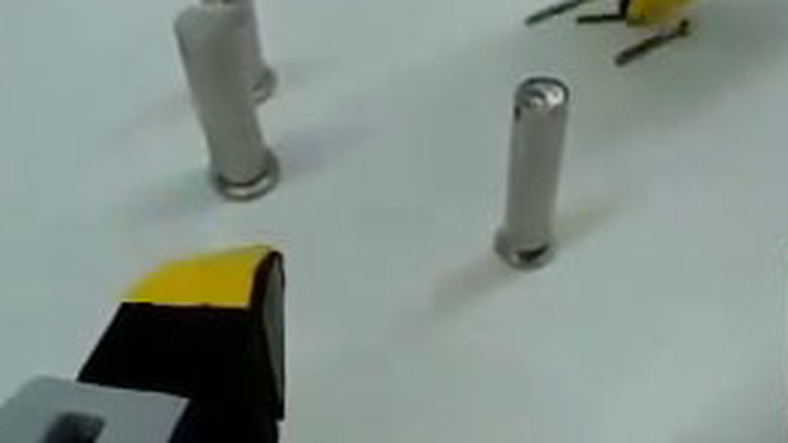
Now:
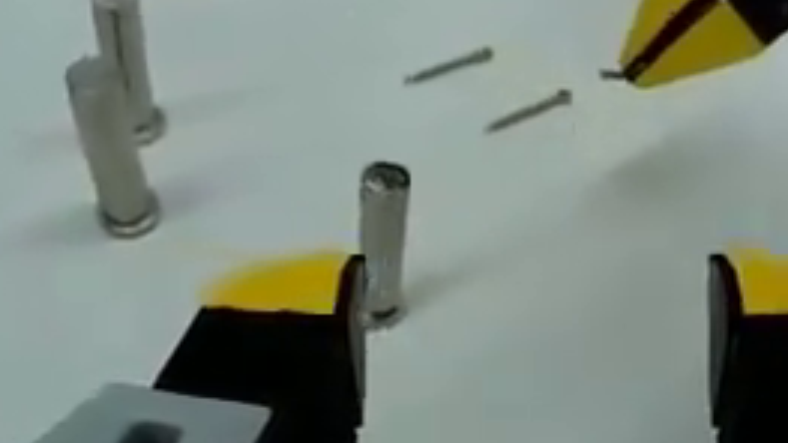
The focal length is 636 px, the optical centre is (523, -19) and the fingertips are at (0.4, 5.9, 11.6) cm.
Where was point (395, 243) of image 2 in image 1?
[549, 169]
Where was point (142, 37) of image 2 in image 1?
out of view
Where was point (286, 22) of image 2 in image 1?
out of view
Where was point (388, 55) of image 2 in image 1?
[498, 1]
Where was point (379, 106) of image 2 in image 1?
[501, 48]
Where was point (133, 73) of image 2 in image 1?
[243, 28]
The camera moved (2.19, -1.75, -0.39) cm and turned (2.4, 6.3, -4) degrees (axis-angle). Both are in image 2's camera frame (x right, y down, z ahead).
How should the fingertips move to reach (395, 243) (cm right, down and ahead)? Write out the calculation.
Match in image 1: (549, 169)
Lens distortion: too large to triangulate
Depth by eye: about 16.8 cm
Right of the camera: about -3.7 cm
Down from the camera: about 7.5 cm
From the fingertips = (right, down, depth) - fingertips = (-3.7, 7.5, 16.8) - (0.4, 5.9, 11.6) = (-4.1, 1.6, 5.2) cm
Is that point where the fingertips would close? no
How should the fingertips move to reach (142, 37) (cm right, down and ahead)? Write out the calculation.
Match in image 1: out of view, so can't triangulate
Depth by eye: about 21.4 cm
Right of the camera: about -14.8 cm
Down from the camera: about 2.2 cm
From the fingertips = (right, down, depth) - fingertips = (-14.8, 2.2, 21.4) - (0.4, 5.9, 11.6) = (-15.2, -3.7, 9.8) cm
Is that point where the fingertips would close? no
